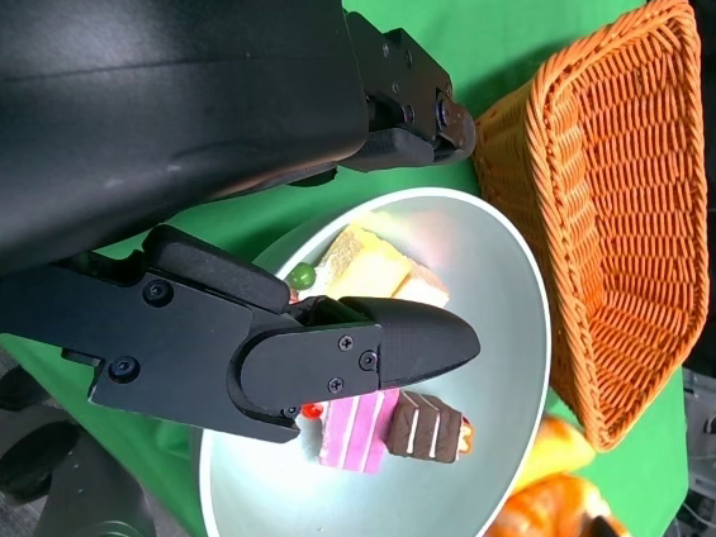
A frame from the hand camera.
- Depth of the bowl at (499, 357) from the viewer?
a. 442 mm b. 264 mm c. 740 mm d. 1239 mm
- b
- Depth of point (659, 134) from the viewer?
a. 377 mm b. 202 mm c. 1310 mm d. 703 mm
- a
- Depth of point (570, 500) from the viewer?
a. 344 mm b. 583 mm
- a
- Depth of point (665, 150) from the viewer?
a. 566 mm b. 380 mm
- b
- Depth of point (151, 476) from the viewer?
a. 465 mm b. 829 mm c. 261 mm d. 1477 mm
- c
